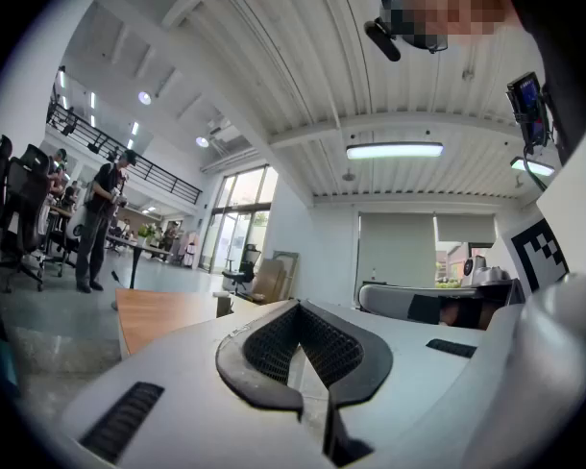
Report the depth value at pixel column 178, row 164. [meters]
Its depth is about 4.9 m.

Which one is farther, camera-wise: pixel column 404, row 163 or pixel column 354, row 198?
Pixel column 354, row 198 lies farther out.

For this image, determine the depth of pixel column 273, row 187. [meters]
It's roughly 4.7 m from the lens.

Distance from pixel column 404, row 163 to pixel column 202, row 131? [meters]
My estimate is 6.9 m.

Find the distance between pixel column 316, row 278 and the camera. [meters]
Close to 3.0 m.

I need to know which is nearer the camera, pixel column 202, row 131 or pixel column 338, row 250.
Pixel column 338, row 250 is the nearer one.

